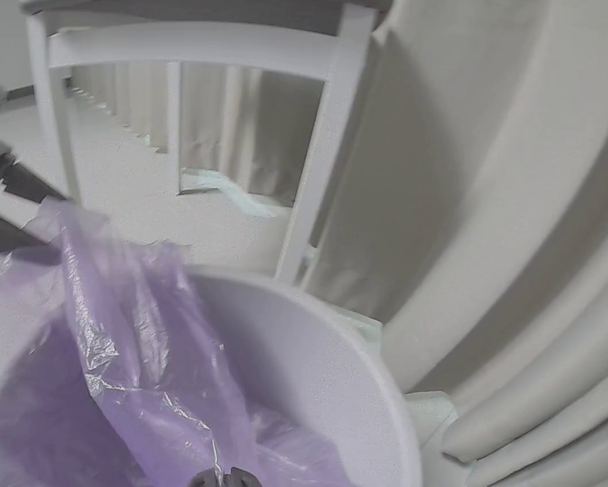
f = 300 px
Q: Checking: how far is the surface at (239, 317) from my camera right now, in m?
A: 0.201
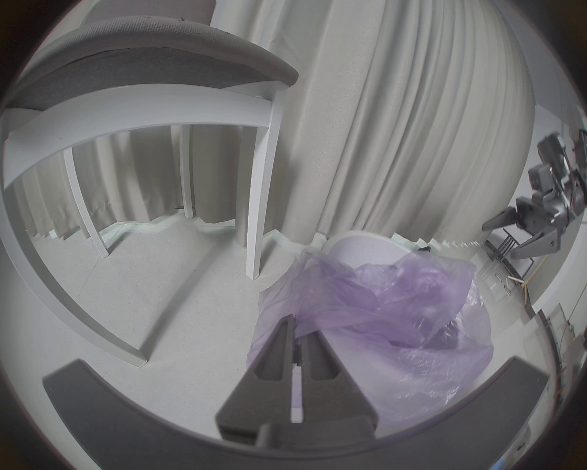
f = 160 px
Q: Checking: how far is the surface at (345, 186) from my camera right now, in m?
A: 0.475
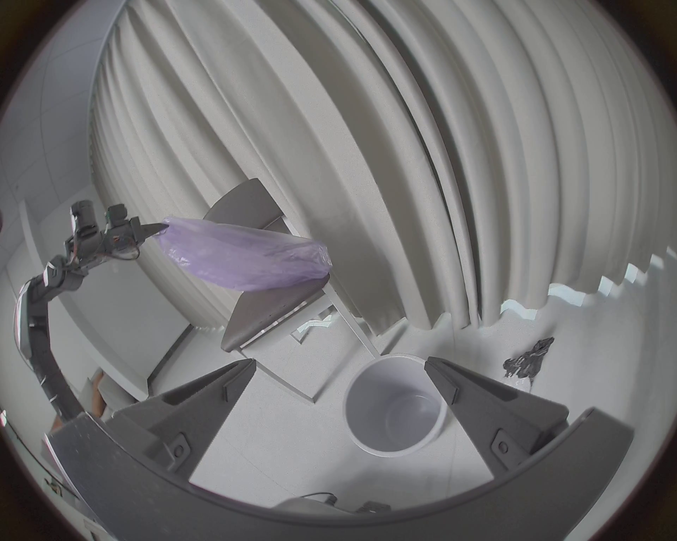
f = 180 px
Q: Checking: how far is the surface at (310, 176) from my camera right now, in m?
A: 0.455
